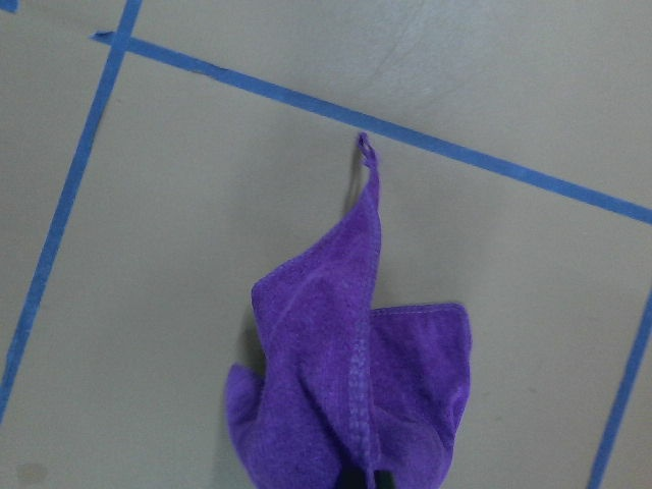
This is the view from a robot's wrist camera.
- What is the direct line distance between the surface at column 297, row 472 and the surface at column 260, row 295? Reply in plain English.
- About 11.9 cm, straight-line.
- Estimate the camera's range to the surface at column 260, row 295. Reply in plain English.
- Roughly 29.2 cm.
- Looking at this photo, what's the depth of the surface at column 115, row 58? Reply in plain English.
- Its depth is about 31.0 cm.
